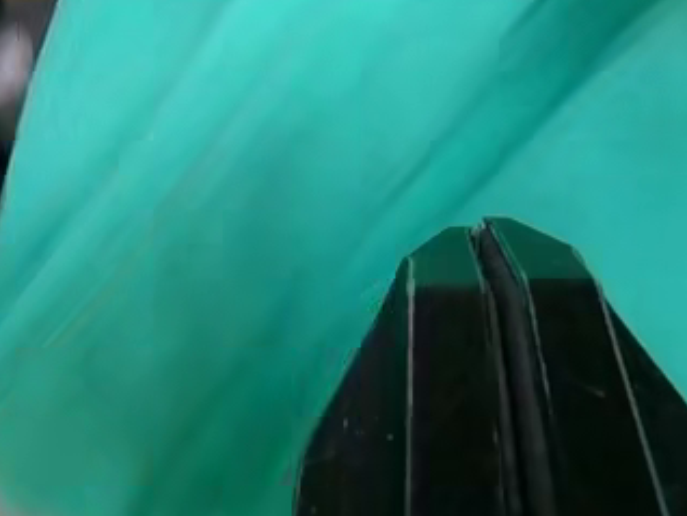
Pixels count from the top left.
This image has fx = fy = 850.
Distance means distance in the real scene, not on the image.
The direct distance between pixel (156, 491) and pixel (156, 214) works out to 4 cm.
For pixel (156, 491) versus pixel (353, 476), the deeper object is pixel (156, 491).
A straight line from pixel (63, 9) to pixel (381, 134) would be 5 cm long.
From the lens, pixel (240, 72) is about 13 cm away.
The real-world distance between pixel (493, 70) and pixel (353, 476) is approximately 8 cm.
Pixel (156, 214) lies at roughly 12 cm from the camera.
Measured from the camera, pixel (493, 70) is 12 cm away.
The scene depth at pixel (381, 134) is 12 cm.
